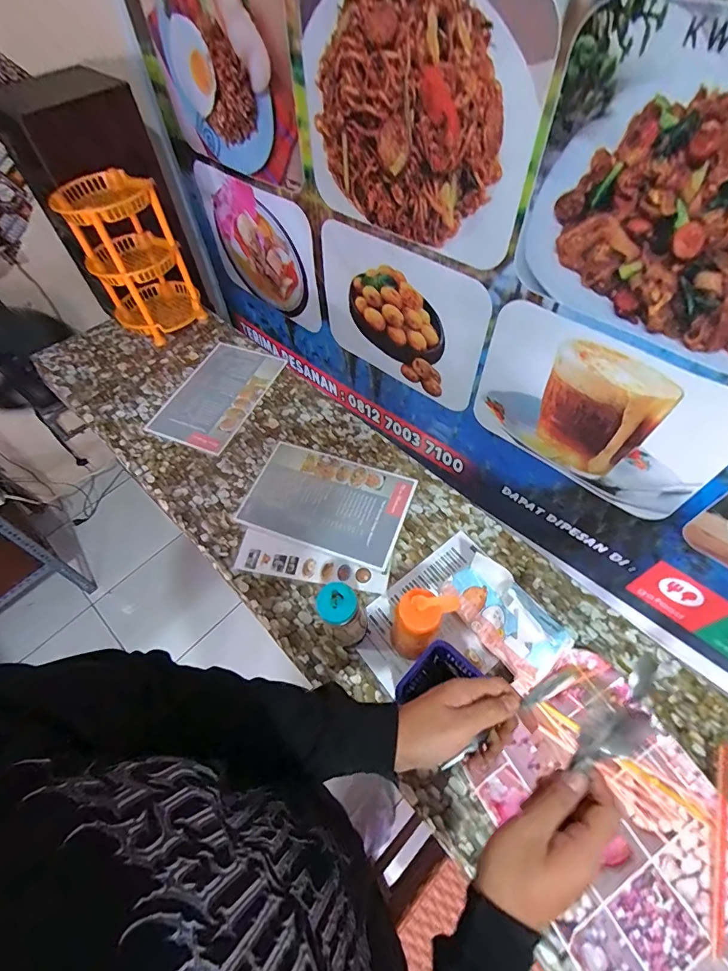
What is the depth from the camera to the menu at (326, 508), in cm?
90.3
